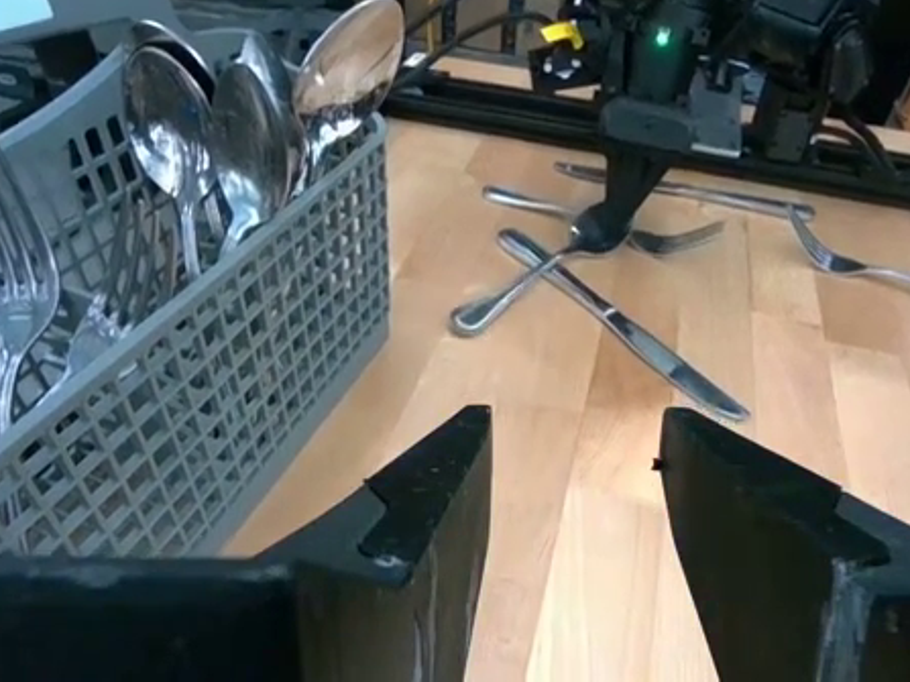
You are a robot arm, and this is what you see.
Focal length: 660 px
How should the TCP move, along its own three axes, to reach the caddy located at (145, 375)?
left: 12.0 centimetres, down: 3.0 centimetres, forward: 9.0 centimetres
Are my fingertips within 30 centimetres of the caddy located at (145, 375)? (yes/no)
yes
